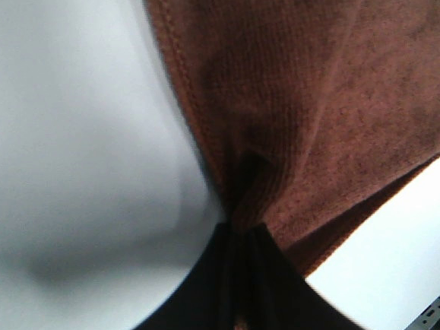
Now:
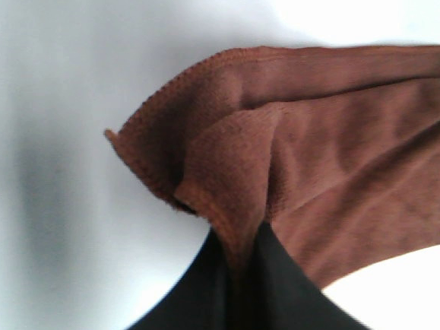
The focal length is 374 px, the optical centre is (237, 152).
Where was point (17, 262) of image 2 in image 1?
out of view
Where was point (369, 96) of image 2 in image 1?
out of view
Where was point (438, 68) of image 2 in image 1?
out of view
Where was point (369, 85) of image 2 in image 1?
out of view
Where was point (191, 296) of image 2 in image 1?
on the gripper
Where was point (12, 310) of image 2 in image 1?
out of view
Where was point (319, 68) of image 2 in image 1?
out of view
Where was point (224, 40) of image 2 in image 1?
out of view
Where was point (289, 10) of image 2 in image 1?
out of view
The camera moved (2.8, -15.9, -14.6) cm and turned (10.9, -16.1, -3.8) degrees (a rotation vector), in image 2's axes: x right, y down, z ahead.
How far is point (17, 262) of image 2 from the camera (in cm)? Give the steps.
In image 1: out of view, so can't triangulate
Depth ≈ 18.4 cm
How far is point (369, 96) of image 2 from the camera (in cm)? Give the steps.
In image 1: out of view, so can't triangulate
Depth ≈ 22.6 cm
